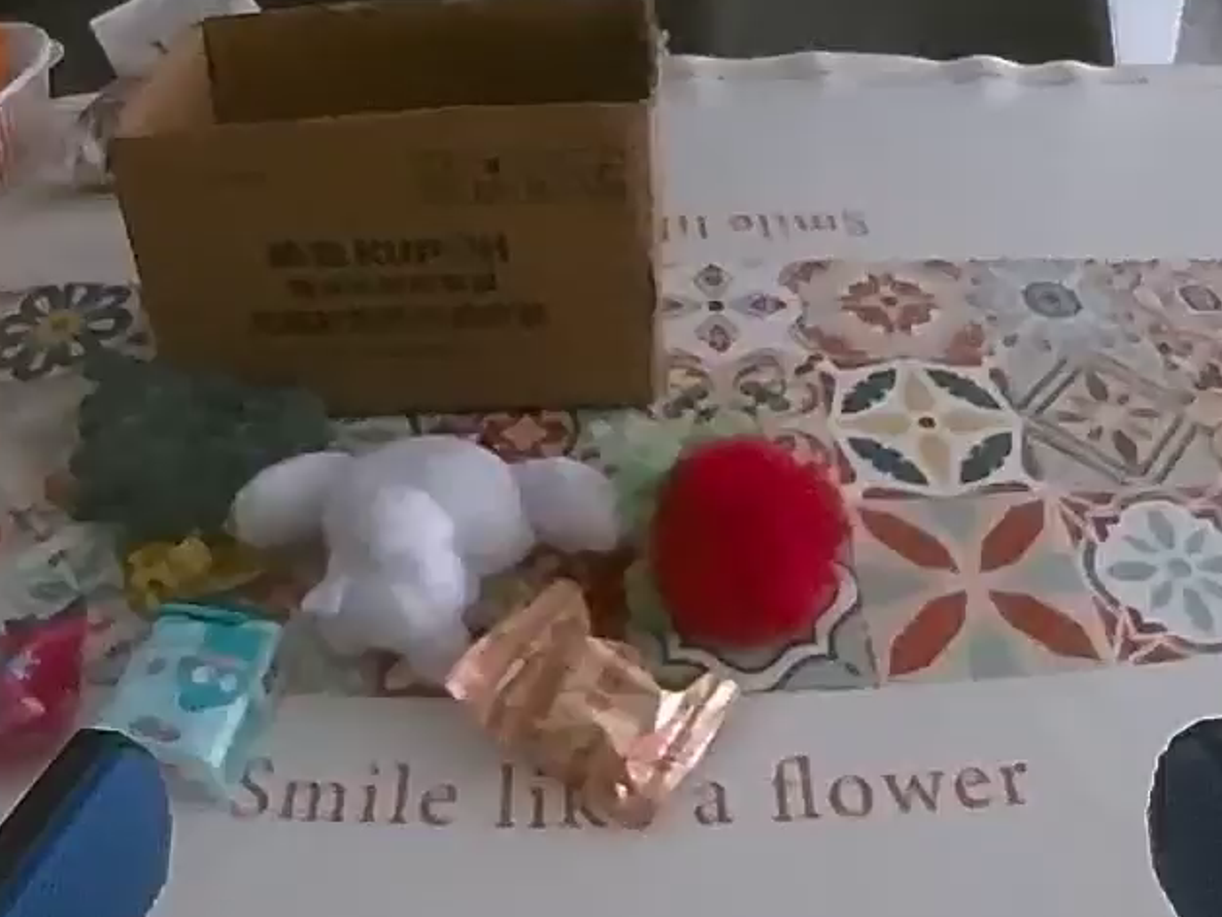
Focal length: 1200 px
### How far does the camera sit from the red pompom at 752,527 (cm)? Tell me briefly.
Close to 41.3 cm.

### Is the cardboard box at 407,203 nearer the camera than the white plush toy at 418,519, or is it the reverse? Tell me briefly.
It's the white plush toy.

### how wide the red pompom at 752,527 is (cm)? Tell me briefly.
I'd say 6.8 cm.

